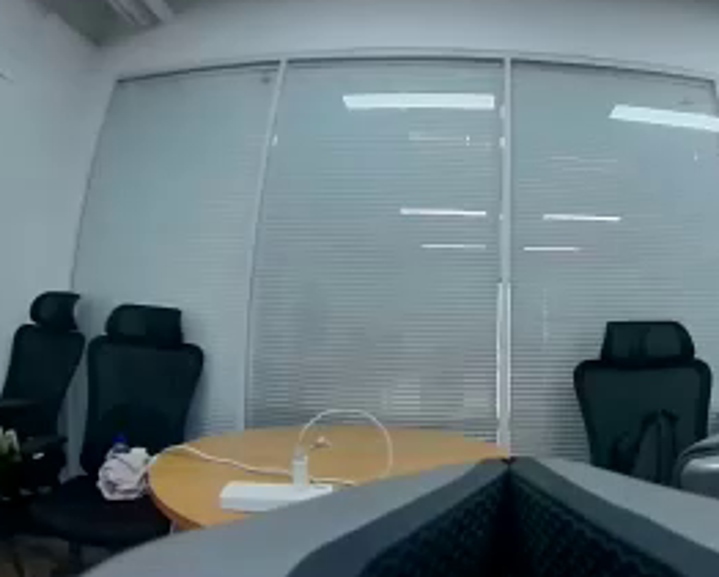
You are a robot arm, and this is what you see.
[request] Estimate the camera's range to the point at (451, 443). Use meters. Tell me briefly.
[reply] Maybe 1.32 metres.
[request] What distance separates the point at (451, 42) from the camera? Use meters. Tell me briefly.
[reply] It's about 1.71 metres away.
[request] From the camera, how far is the point at (190, 495)? Use meters. Tell me briefly.
[reply] It's 0.86 metres away.
[request] Compared with the point at (281, 366), is the point at (566, 196) farther from the camera?
[reply] No
[request] Does the gap between the lens and the point at (629, 331) exceed 3 metres?
[reply] No
[request] what depth is the point at (330, 298) at
Use meters. Tell me briefly.
[reply] The camera is 1.74 metres from the point at (330, 298).
[request] Between the point at (629, 331) and the point at (281, 366), what's the distance? Use meters. Tell me briefly.
[reply] approx 1.37 metres
